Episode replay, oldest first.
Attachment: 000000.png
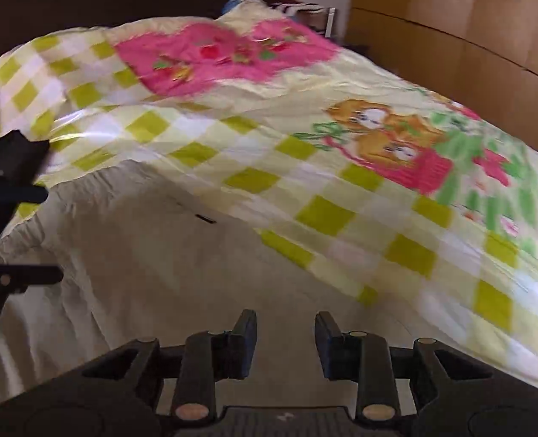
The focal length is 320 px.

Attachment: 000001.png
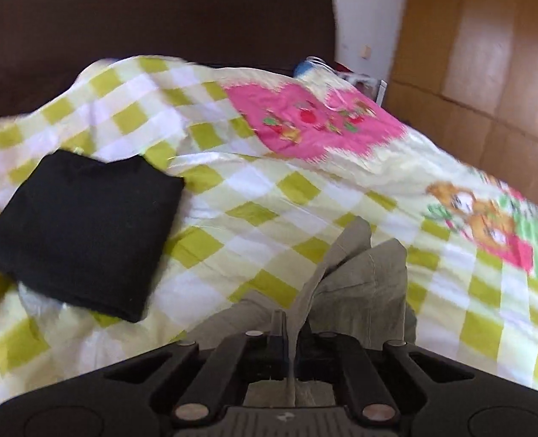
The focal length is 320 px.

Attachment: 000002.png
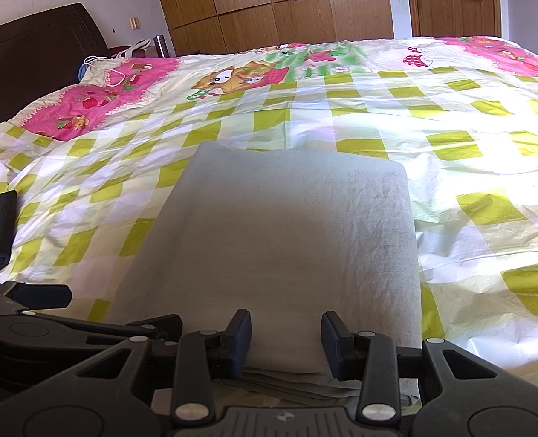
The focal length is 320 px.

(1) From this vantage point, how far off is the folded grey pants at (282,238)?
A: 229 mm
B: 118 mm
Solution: A
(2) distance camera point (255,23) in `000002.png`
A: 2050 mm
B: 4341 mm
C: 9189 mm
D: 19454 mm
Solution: A
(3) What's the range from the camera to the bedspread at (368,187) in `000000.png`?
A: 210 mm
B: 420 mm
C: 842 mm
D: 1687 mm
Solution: B
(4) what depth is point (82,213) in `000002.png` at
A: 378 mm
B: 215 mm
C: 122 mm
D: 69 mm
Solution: A
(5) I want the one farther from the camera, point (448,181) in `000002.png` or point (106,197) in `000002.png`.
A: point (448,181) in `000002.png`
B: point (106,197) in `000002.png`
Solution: B
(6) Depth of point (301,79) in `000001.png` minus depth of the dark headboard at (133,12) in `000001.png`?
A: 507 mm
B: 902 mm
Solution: A
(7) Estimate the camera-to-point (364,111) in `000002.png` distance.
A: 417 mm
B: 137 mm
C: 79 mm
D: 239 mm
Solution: A
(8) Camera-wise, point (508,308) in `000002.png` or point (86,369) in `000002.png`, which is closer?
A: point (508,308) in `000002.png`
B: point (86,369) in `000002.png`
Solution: B
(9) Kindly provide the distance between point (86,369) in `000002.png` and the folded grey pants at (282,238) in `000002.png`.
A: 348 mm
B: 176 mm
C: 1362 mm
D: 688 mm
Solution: B
